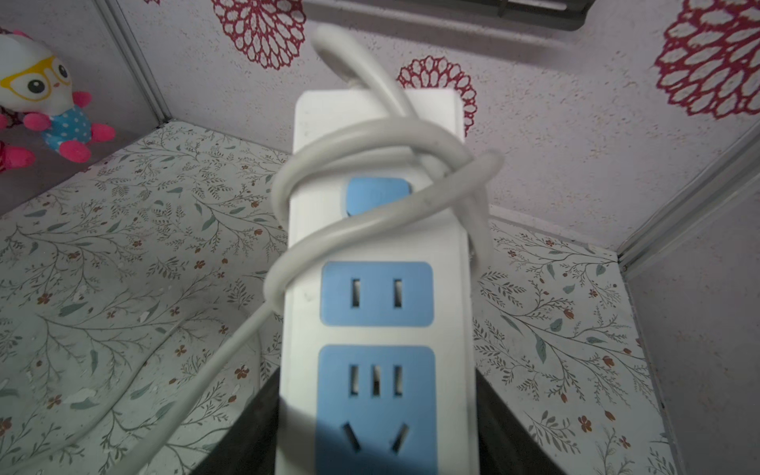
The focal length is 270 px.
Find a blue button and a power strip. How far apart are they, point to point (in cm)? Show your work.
Blue button: at (370, 192), depth: about 8.0 cm
Power strip: at (378, 373), depth: about 7.5 cm
Difference across the image: about 4.8 cm
Depth difference = 8.0 - 7.5 = 0.5 cm
Distance = sqrt(difference across the image^2 + depth difference^2) = sqrt(4.8^2 + 0.5^2) = 4.8 cm
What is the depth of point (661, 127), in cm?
41.2
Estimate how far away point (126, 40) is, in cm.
63.9
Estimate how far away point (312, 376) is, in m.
0.074
